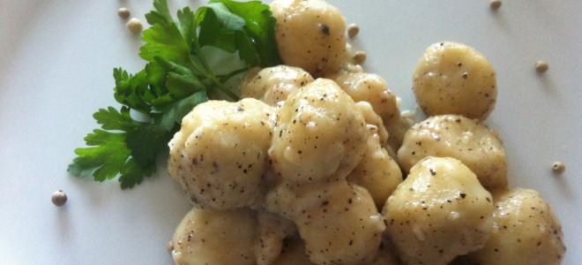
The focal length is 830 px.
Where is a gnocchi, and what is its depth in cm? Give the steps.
Location: (457, 147)
Edges: (406, 133), (506, 160)
Span in the image = sqrt((506 - 406)^2 + (160 - 133)^2) = 104 px
Actual span ≈ 3.3 cm
Depth = focal length * actual span / span in the image = 830 * 3.3 / 104 = 26.3 cm
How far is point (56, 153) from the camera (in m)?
0.283
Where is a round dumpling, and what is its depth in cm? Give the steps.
Location: (222, 152)
Edges: (197, 203), (250, 98)
Span in the image = sqrt((250 - 197)^2 + (203 - 98)^2) = 118 px
Actual span ≈ 3.4 cm
Depth = focal length * actual span / span in the image = 830 * 3.4 / 118 = 23.9 cm
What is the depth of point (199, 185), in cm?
23.9
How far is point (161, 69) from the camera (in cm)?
27.5
